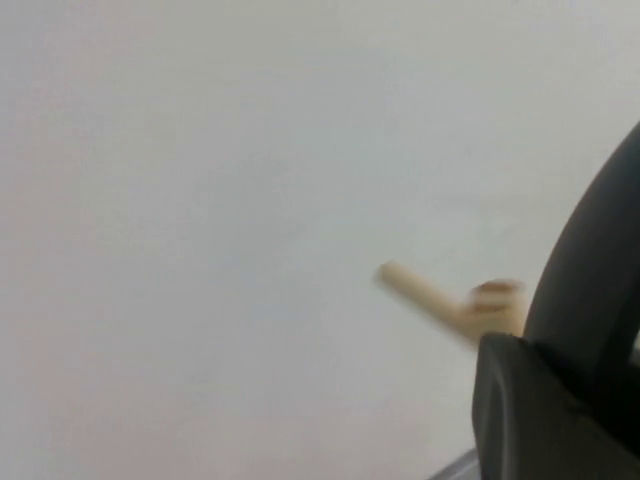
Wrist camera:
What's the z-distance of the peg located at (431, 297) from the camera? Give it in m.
0.504 metres
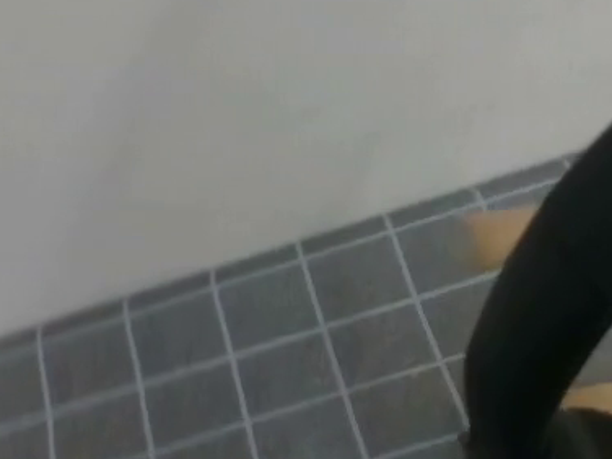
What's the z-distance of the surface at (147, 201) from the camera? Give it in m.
0.502 metres
